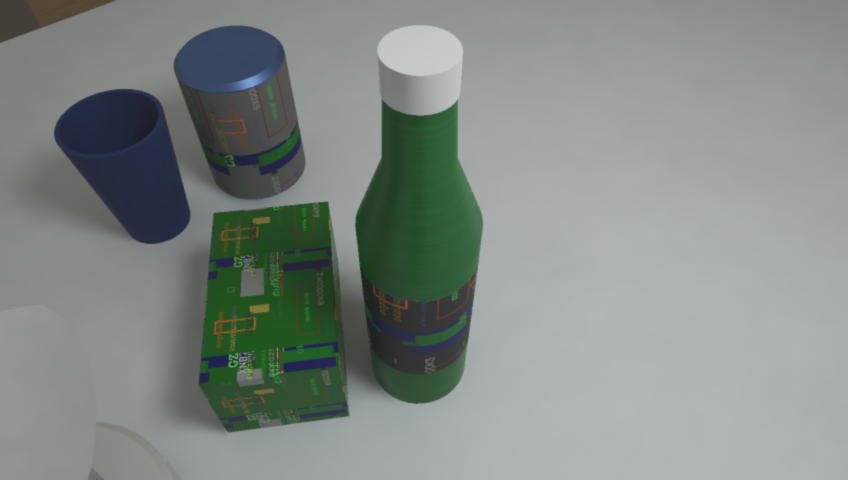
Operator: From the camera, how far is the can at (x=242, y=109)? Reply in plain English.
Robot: Maybe 41.0 centimetres.
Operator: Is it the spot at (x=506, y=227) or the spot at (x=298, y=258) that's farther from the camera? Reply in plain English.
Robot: That would be the spot at (x=506, y=227).
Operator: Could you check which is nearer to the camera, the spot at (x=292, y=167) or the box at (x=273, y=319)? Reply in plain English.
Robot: The box at (x=273, y=319) is closer.
